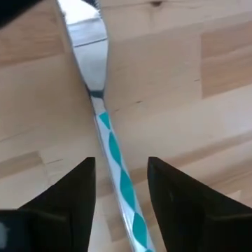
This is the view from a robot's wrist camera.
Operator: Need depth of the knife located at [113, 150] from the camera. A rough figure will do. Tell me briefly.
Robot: Along the camera's viewing axis, the knife located at [113, 150] is 12 cm out.
